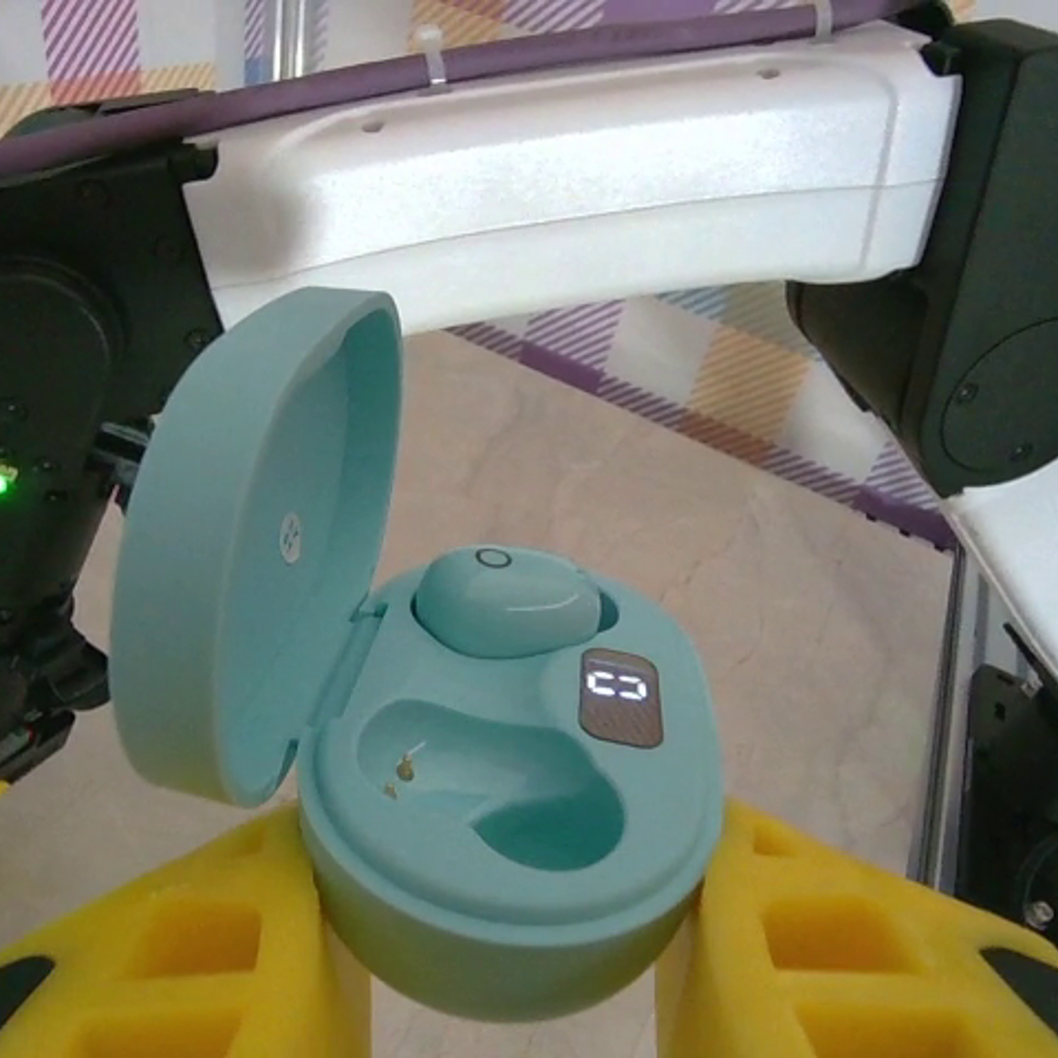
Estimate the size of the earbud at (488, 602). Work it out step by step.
True size ≈ 2.1 cm
Opposite edges: (415, 602), (600, 602)
Size in the image = 600 − 415 = 185 px
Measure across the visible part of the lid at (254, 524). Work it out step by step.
True size ≈ 4.7 cm
Opposite edges: (193, 791), (309, 289)
Size in the image = √((309 − 193)² + (791 − 289)²) = 515 px
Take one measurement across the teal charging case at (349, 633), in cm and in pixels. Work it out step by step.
True size ≈ 5.8 cm
Opposite edges: (160, 420), (646, 967)
Size in the image = √((646 − 160)² + (967 − 420)²) = 732 px
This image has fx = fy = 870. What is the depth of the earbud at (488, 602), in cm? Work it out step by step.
Depth = focal length × true size ÷ size in the image = 870 × 2.1 ÷ 185 = 9.9 cm
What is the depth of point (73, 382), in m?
0.194
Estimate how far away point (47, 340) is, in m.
0.186
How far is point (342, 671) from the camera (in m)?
0.089
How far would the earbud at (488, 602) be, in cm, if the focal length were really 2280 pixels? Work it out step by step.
Depth = focal length × true size ÷ size in the image = 2280 × 2.1 ÷ 185 = 25.9 cm
